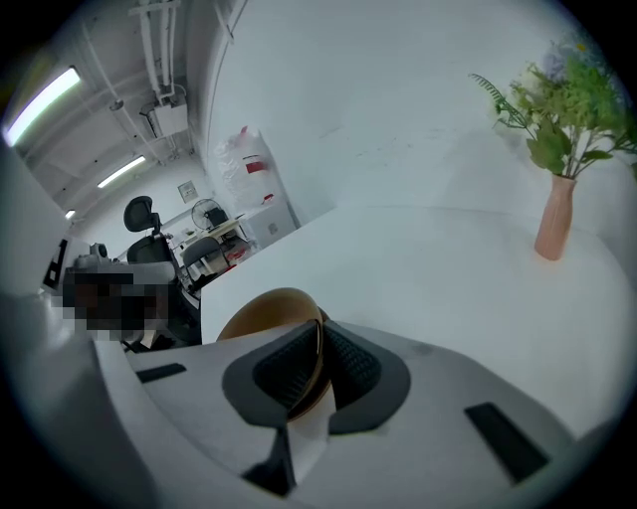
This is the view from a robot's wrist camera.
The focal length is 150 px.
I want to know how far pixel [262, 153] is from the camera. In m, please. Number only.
0.838
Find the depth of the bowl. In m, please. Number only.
0.148
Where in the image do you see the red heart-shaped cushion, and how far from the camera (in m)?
red heart-shaped cushion not visible
